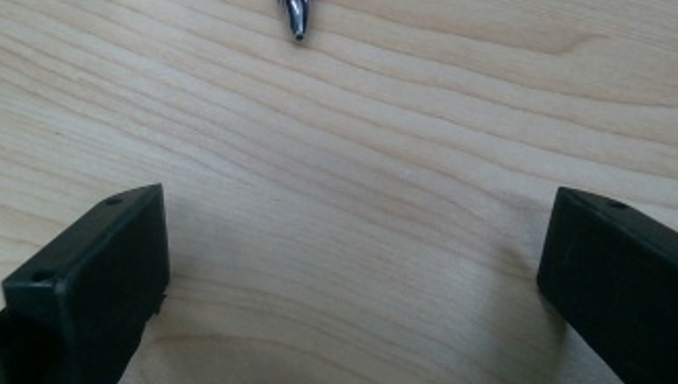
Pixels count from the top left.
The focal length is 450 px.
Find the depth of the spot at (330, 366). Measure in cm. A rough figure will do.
roughly 9 centimetres
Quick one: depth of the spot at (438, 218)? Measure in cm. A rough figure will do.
roughly 11 centimetres
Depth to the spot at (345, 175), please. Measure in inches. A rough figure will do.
roughly 4 inches
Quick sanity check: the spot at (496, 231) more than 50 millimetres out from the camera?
yes
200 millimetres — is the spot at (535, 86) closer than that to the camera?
yes
